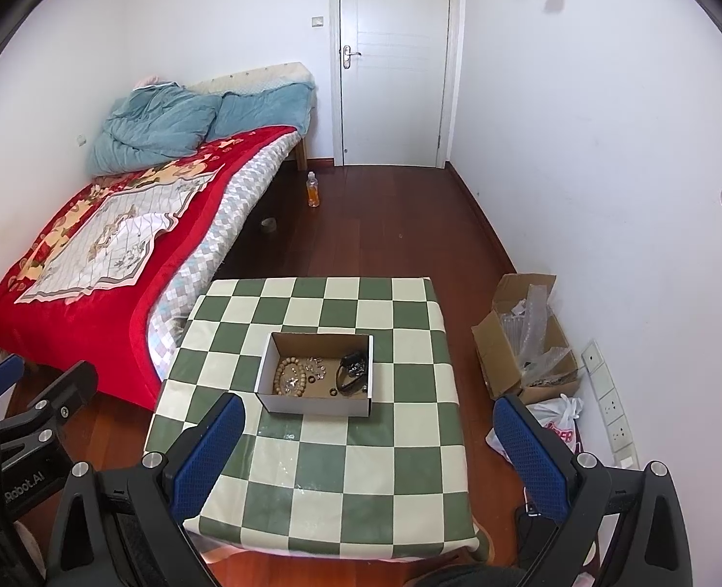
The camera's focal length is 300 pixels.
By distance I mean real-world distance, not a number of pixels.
<question>Compute the norm of the vector from the spot at [280, 200] to the spot at [456, 152].</question>
<answer>Around 1.41 meters.</answer>
<question>I'd like to know the distance between the spot at [452, 149] and the spot at [357, 70].</question>
<answer>Best guess: 1.00 meters.</answer>
<question>Less than 1 meter between the lens and the spot at [280, 200]? Reply YES or NO.</question>
<answer>NO</answer>
<question>3 meters — is the spot at [266, 239] closer than that to the camera? Reply YES or NO.</question>
<answer>YES</answer>
<question>Give the depth of the spot at [452, 149] relative to the camera.</question>
<answer>The camera is 2.19 meters from the spot at [452, 149].</answer>
<question>Estimate the distance between the camera and the spot at [357, 70].</question>
<answer>I'd say 1.80 meters.</answer>
<question>For this image, determine the depth of the spot at [444, 119].</question>
<answer>Somewhere near 2.06 meters.</answer>
